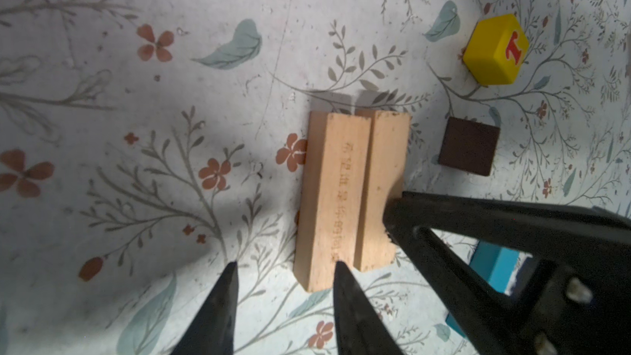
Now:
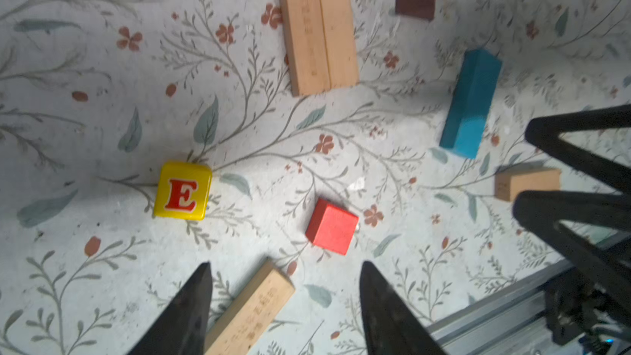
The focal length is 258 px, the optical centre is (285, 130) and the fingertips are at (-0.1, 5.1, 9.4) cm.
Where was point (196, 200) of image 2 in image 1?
out of view
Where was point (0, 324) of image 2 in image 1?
out of view
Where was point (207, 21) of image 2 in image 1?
[189, 152]
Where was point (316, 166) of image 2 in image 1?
out of view
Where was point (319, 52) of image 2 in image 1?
[350, 227]
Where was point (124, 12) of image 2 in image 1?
[22, 121]
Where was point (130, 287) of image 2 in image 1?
out of view
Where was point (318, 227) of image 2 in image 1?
out of view
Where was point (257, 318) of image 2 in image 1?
out of view
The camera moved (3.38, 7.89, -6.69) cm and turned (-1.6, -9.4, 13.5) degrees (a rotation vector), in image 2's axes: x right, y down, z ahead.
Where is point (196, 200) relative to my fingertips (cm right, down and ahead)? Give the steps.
Match in image 1: out of view, so can't triangulate
Estimated depth: about 15.5 cm
Right of the camera: about -5.3 cm
Down from the camera: about 3.9 cm
Offset = (right, down, depth) - fingertips = (-5.3, 3.9, 15.5) - (-0.1, 5.1, 9.4) = (-5.2, -1.2, 6.1) cm
Is that point where the fingertips would close? no
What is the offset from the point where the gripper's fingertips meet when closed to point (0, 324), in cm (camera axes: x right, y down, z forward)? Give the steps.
Match in image 1: out of view, so can't triangulate
Estimated depth: about 14.5 cm
Right of the camera: about -16.1 cm
Down from the camera: about 10.2 cm
Offset = (right, down, depth) - fingertips = (-16.1, 10.2, 14.5) - (-0.1, 5.1, 9.4) = (-16.0, 5.1, 5.1) cm
Is that point where the fingertips would close? no
